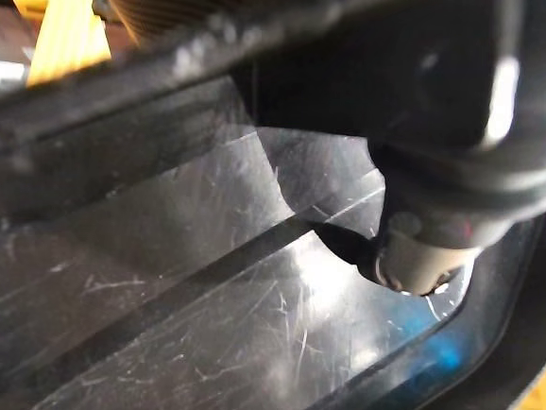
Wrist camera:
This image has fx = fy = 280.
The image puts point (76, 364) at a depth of 0.076 m.
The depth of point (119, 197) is 0.066 m.
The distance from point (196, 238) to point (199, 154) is 0.024 m.
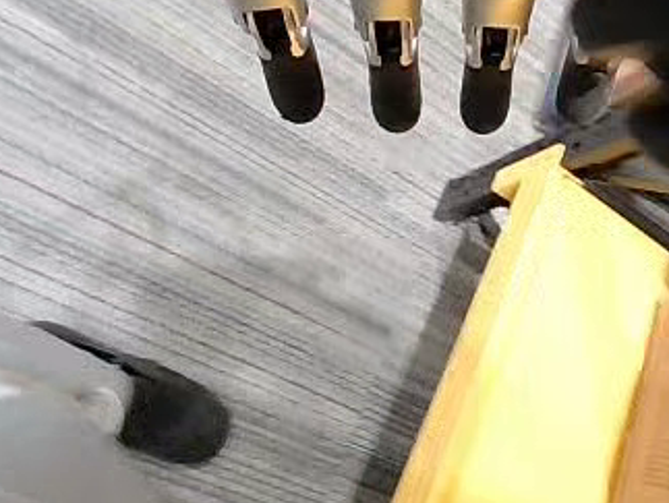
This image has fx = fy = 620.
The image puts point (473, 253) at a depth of 0.673 m.
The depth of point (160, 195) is 0.570 m.
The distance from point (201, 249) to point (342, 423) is 0.205 m.
